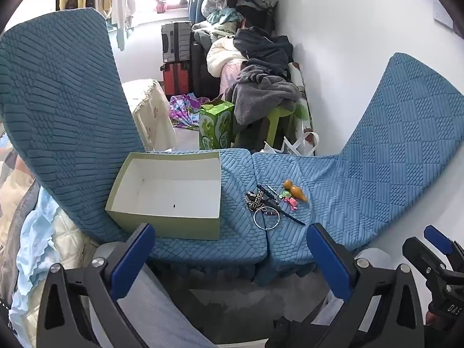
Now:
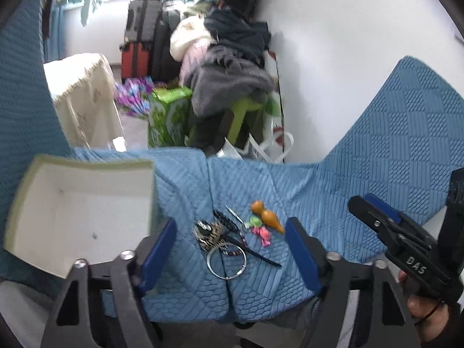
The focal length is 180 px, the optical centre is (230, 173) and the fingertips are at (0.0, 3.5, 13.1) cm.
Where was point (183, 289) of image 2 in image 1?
[236, 236]
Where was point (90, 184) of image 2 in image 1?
[169, 172]
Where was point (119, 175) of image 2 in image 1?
[197, 162]
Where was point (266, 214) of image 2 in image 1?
[294, 189]
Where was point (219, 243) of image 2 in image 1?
[261, 206]
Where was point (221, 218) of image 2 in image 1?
[262, 191]
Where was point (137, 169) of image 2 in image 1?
[207, 158]
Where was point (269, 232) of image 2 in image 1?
[296, 201]
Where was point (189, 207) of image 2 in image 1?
[240, 185]
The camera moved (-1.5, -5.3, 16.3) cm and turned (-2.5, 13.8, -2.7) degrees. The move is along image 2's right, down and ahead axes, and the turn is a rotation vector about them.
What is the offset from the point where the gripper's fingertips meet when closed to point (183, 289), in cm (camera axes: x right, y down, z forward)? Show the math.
Match in image 1: (236, 236)
Lens distortion: too large to triangulate
Depth ≈ 22.3 cm
Right of the camera ≈ -7.0 cm
Down from the camera ≈ 17.6 cm
From the fingertips = (right, down, depth) - fingertips = (-7.0, 17.6, 22.3) - (0.0, 3.5, 13.1) = (-7.0, 14.1, 9.2) cm
Between the fingers? no
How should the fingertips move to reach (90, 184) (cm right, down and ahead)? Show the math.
Match in image 1: (169, 172)
Lens distortion: too large to triangulate
Depth ≈ 22.6 cm
Right of the camera ≈ -22.5 cm
Down from the camera ≈ 1.8 cm
From the fingertips = (right, down, depth) - fingertips = (-22.5, 1.8, 22.6) - (0.0, 3.5, 13.1) = (-22.5, -1.7, 9.5) cm
Between the fingers? no
